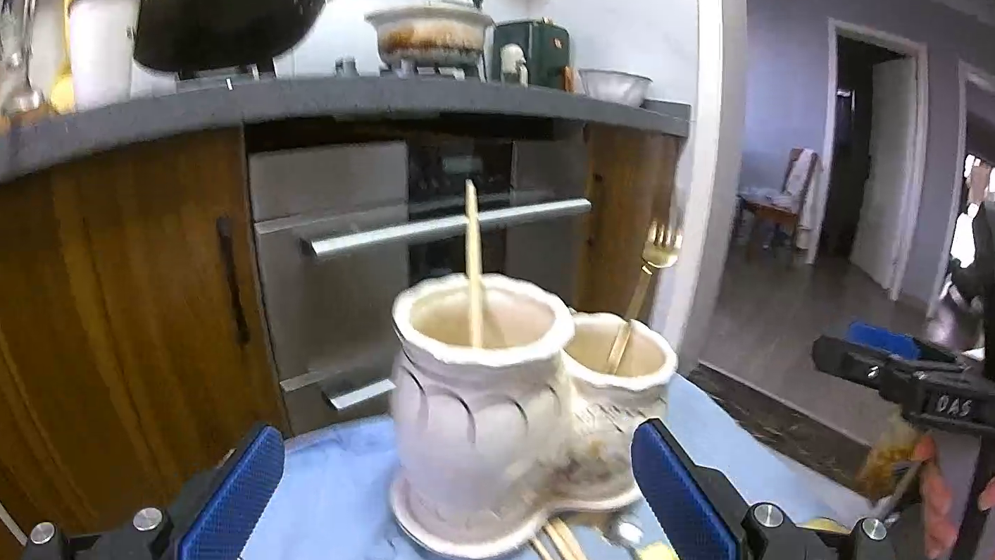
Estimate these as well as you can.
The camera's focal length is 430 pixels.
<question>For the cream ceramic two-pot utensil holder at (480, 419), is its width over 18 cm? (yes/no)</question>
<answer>no</answer>
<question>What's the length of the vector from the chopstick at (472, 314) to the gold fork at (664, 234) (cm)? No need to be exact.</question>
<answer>16 cm</answer>
